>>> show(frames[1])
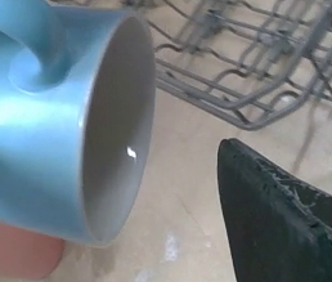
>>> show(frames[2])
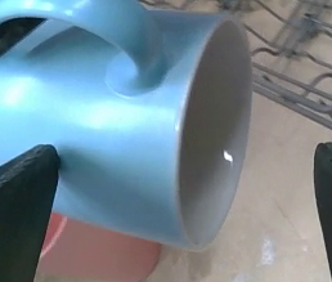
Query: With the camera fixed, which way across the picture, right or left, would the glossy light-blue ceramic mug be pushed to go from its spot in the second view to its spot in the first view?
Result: left
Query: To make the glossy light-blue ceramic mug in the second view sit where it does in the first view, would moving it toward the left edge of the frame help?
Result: yes
